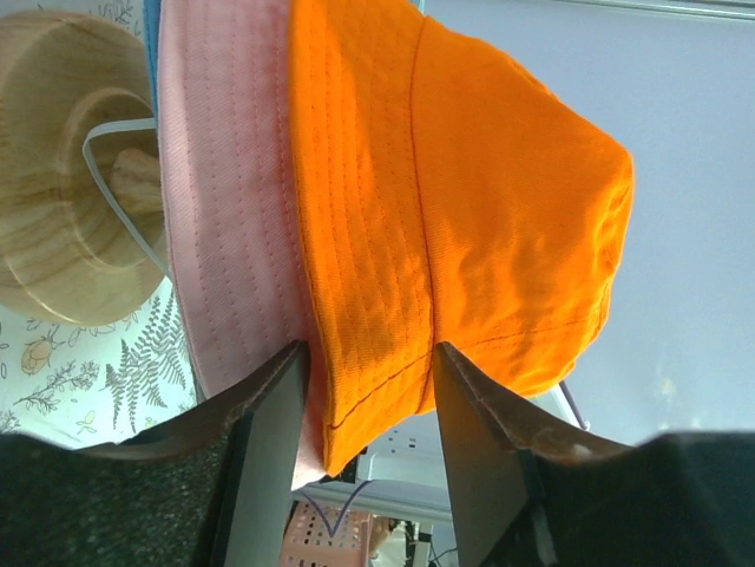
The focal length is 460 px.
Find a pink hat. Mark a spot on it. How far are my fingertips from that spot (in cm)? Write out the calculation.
Where the fingertips would meet: pixel (369, 347), depth: about 14.9 cm
Pink hat: pixel (229, 197), depth: about 13.1 cm
Ahead = object depth - fingertip depth = 13.1 - 14.9 = -1.8 cm
Right of the fingertips: about -4.0 cm
Down from the fingertips: about -4.5 cm
Distance = sqrt(ahead^2 + right^2 + down^2) = sqrt((-1.8)^2 + (-4.0)^2 + (-4.5)^2) = 6.3 cm
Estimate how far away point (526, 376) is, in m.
0.177
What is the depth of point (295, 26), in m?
0.131
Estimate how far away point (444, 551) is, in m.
1.032
